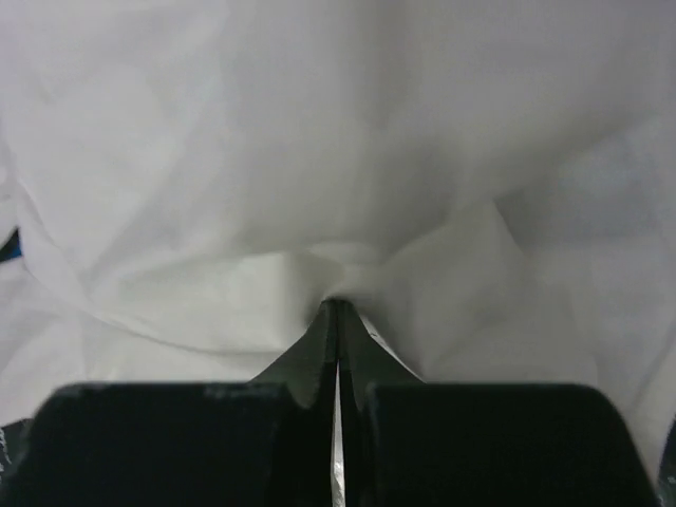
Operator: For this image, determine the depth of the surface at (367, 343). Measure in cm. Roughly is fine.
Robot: 10
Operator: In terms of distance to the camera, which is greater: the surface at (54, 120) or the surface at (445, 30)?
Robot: surface at (54, 120)
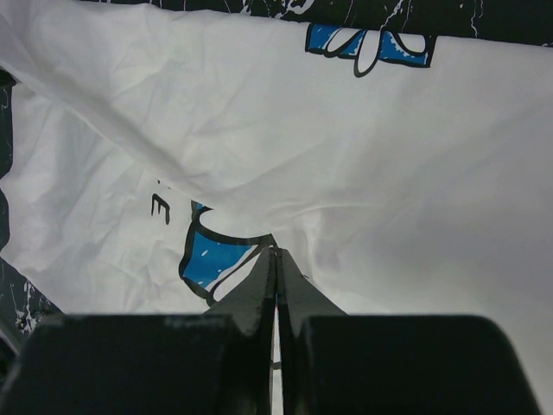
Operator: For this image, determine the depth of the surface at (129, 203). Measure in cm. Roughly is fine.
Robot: 32
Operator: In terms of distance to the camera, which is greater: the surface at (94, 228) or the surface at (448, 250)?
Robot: surface at (94, 228)
